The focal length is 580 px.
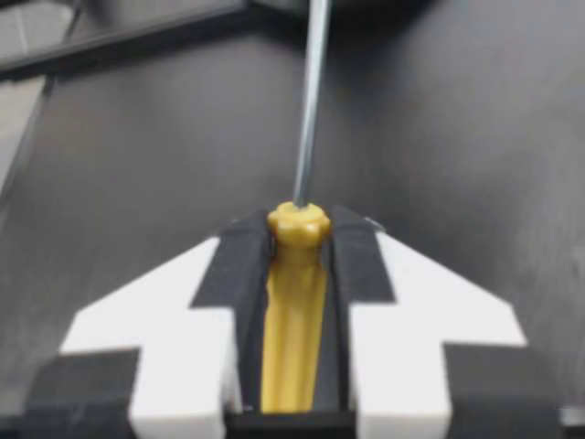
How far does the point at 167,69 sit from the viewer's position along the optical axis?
0.556 metres

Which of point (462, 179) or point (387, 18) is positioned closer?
point (462, 179)

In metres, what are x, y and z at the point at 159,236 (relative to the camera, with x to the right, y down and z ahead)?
(-0.093, 0.006, 0.414)

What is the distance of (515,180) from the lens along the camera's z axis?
0.370 metres

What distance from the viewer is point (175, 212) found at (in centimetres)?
42.6

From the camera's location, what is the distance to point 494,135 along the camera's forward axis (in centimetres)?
39.9

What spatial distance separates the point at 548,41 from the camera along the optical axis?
448mm

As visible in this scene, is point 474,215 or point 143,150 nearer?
point 474,215

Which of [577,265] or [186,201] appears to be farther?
[186,201]

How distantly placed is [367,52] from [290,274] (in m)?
0.403

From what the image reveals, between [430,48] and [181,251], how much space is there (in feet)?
0.865

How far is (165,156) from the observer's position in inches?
18.55

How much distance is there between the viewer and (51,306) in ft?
1.302

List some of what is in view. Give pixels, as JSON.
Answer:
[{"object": "yellow handle", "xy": [293, 310]}, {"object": "bare steel shaft", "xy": [313, 101]}]

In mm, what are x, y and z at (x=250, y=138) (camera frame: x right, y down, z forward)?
(-31, -71, 459)

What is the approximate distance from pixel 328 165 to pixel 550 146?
14.8cm

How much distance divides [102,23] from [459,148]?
0.440 metres

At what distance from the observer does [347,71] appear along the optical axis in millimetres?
483
